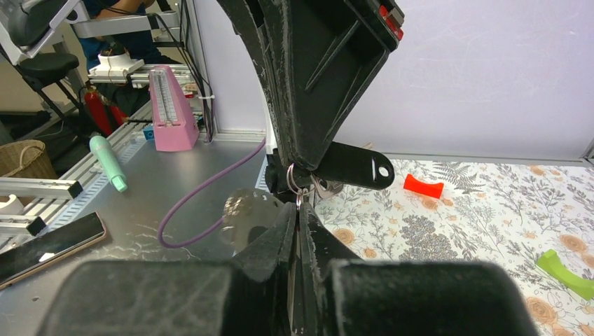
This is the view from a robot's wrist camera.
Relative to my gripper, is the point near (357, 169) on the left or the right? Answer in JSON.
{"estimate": "right"}
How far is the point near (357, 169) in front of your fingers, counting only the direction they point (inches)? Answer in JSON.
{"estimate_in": 0.8}
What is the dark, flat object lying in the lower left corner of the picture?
It looks like a smartphone.
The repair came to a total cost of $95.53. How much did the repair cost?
The repair cost $95.53.
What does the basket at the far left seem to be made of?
It seems to be made of woven wicker.
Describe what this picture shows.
A black gripper points at a large black mechanical part with a metal ring and a flat black tab over a table, with a floral cloth and small colored pieces on the right and a pink metronome, a phone and a purple cable on the left.
